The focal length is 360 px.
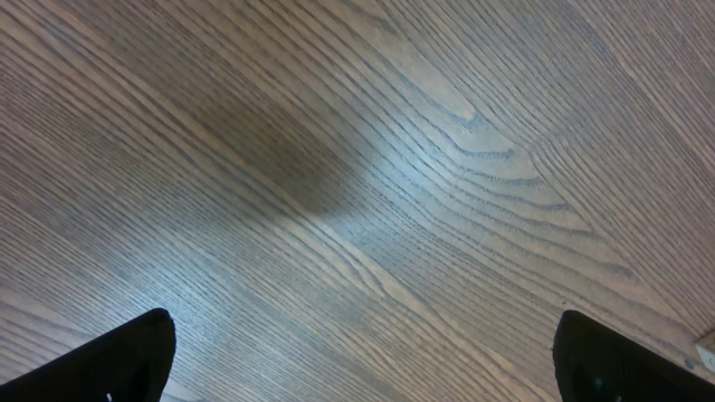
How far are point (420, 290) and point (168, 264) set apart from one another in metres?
0.176

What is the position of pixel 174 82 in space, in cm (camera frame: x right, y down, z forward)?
(-11.0, -7.2, 21.5)

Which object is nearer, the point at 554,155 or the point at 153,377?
the point at 153,377

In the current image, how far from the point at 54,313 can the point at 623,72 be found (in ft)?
1.371

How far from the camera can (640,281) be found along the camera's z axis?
0.943ft

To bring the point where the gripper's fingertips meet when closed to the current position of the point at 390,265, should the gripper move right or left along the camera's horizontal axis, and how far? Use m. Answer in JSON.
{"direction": "right", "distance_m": 0.023}

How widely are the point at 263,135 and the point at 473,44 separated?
146 mm

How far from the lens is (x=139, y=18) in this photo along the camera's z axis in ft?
0.675

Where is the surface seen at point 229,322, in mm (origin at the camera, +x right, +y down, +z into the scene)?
(-91, 85, 255)

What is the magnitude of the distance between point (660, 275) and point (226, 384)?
0.350 meters

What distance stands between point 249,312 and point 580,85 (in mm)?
276

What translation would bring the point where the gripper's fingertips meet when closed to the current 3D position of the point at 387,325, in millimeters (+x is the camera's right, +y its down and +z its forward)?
(22, 58, 175)

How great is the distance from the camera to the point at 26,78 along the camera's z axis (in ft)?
0.676

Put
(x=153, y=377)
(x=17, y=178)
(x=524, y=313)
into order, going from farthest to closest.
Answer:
(x=524, y=313), (x=17, y=178), (x=153, y=377)

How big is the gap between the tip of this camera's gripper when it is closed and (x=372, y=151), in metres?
0.159

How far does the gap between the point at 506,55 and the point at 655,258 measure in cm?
20.3

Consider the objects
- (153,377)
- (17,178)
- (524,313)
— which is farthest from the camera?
(524,313)

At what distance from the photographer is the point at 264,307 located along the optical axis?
0.838 feet

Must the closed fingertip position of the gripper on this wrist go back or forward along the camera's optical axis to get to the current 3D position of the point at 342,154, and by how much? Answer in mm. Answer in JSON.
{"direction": "forward", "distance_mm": 142}

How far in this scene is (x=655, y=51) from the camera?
24.5cm

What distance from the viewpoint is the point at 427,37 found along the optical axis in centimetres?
22.6

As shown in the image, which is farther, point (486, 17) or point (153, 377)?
point (486, 17)

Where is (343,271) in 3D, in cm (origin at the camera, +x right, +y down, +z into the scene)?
(-1.1, 4.9, 25.6)

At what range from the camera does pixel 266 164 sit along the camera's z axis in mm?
233

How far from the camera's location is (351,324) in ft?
0.874

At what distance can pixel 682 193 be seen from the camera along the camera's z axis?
0.273m

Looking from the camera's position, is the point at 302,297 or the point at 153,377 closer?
the point at 153,377
